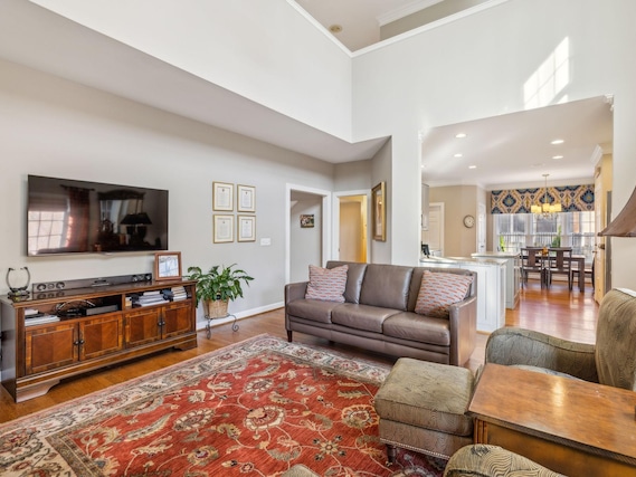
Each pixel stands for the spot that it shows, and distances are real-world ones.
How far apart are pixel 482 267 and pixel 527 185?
6164 mm

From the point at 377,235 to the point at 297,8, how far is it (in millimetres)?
3322

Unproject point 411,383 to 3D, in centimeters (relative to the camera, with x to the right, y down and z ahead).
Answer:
(51, 78, 174)

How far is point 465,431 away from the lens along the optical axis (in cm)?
147

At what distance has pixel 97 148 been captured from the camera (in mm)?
3344

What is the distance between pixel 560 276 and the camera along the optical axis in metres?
8.31

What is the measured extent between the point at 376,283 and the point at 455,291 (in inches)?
34.7

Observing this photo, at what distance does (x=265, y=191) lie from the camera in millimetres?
5093

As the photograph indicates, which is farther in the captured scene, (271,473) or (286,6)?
(286,6)

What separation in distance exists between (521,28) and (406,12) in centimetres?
245

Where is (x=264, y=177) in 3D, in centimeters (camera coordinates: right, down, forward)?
(-82, -95, 507)

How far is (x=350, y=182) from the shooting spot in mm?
6257

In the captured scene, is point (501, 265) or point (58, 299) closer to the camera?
point (58, 299)

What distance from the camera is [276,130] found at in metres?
4.38

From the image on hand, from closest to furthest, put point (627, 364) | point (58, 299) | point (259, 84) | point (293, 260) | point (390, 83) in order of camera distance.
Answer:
point (627, 364)
point (58, 299)
point (259, 84)
point (390, 83)
point (293, 260)

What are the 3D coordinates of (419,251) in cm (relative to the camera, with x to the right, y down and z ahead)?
(136, 18, 427)

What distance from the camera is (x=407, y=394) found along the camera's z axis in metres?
1.64

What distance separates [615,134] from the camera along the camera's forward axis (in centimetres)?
303

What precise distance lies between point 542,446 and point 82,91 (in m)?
4.26

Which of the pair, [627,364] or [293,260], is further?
[293,260]

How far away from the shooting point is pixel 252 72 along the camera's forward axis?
3417 mm

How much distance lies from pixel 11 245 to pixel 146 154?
1.48 meters

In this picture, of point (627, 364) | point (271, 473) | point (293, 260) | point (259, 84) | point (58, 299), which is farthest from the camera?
point (293, 260)
